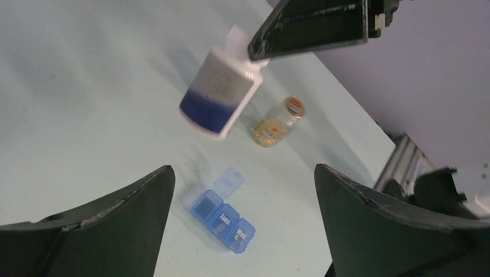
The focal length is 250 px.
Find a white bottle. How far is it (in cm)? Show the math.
Pixel: (227, 82)
Opposite edges: (196, 127), (246, 50)
Size in pixels = √((246 - 196)² + (127 - 50)²) = 92 px
Real size ≈ 7.6 cm
Distance from the camera = focal length · real size / size in pixels = 250 · 7.6 / 92 = 20.7 cm
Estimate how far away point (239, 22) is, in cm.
59.0
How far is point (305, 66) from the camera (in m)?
0.636
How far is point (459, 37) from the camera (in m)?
0.544
